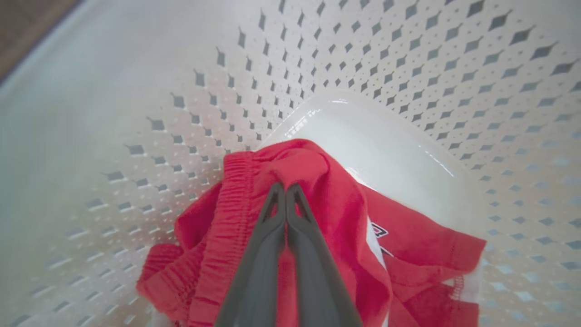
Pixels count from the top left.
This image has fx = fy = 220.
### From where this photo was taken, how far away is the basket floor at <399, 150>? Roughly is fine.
17 centimetres

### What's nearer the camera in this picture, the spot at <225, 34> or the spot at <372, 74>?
the spot at <225, 34>

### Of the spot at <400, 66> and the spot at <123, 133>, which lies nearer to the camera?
the spot at <123, 133>

